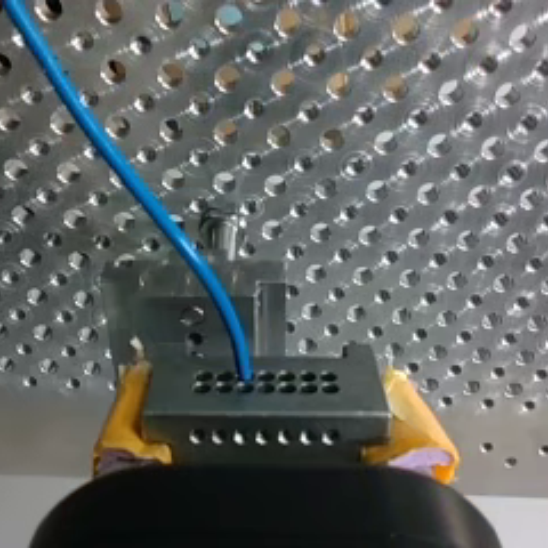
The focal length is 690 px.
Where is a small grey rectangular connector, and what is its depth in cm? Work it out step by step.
Pixel: (302, 416)
Opposite edges: (144, 415), (385, 401)
Apparent size = √((385 − 144)² + (415 − 401)²) = 241 px
Physical size ≈ 4.0 cm
Distance from the camera = focal length × physical size / apparent size = 690 × 4.0 / 241 = 11.5 cm
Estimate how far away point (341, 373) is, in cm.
12.2
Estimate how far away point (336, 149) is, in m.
0.26
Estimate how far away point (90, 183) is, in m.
0.27
